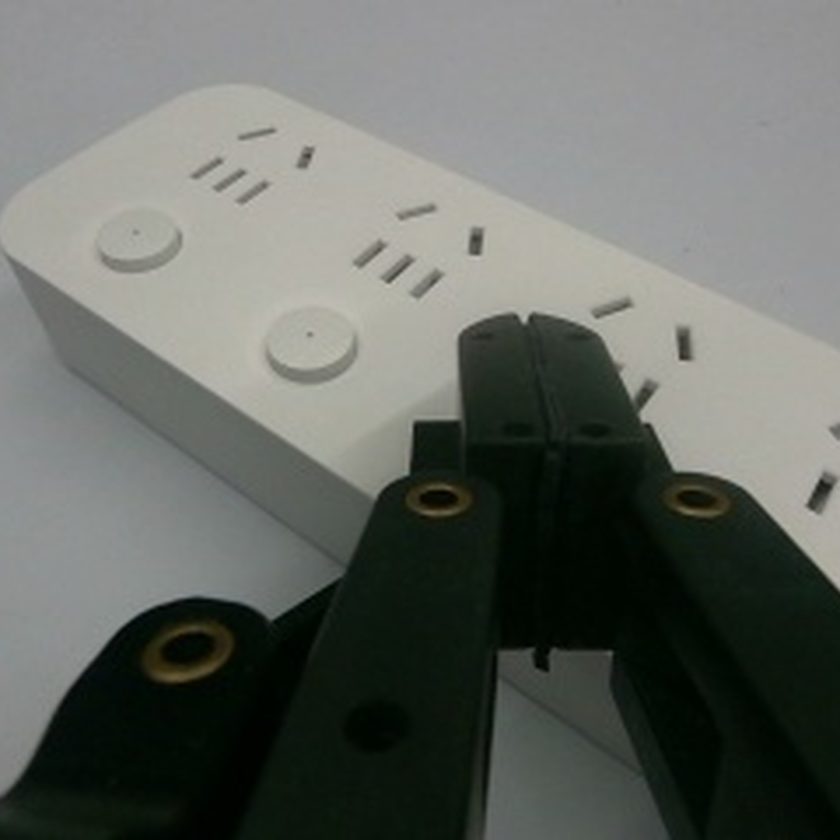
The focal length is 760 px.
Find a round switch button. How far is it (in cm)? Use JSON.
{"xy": [313, 341], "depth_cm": 12.1}
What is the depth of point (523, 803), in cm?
11.3
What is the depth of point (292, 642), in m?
0.07
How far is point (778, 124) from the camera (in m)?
0.22
